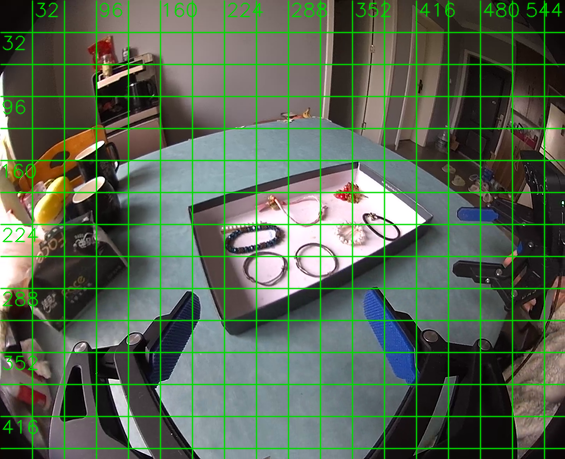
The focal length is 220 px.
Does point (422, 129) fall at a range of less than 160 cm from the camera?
Nope.
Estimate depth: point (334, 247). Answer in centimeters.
~27 cm.
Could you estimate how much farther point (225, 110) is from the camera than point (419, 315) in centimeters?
~109 cm.
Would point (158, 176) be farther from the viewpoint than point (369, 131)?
Nope.
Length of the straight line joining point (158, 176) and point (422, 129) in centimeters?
~356 cm.
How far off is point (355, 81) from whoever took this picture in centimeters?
~196 cm.
